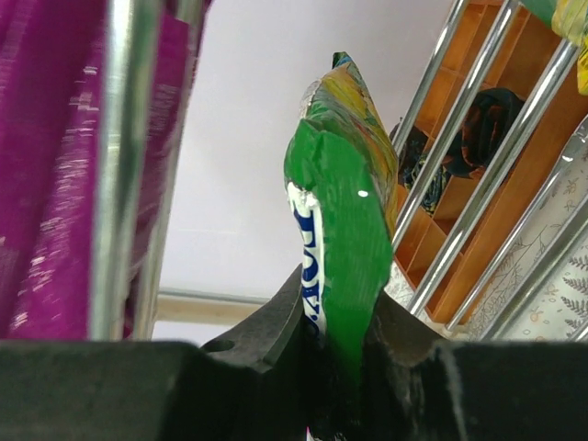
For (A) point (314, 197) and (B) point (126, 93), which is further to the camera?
(B) point (126, 93)

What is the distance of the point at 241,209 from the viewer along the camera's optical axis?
773mm

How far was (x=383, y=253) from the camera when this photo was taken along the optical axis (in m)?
0.084

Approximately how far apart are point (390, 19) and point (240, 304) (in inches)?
27.54

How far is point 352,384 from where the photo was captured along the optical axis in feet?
0.297

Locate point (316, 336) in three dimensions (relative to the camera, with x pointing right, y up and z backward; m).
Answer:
(0.005, -0.027, -0.092)

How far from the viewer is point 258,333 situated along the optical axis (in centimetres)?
8.5

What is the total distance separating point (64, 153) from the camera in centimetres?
12.1

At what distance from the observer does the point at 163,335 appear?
0.889 metres

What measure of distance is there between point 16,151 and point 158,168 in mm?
39

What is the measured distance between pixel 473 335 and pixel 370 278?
0.423m

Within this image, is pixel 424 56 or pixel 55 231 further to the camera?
pixel 424 56

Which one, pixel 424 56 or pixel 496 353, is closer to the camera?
pixel 496 353

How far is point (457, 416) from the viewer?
29 millimetres

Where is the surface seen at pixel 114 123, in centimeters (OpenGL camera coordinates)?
(-5.2, 2.8, -12.1)

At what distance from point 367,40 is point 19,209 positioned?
535 mm

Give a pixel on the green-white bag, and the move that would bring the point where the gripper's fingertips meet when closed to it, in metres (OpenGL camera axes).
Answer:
(337, 230), offset (-0.006, 0.018, 0.065)

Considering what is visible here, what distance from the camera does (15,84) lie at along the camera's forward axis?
0.108 m
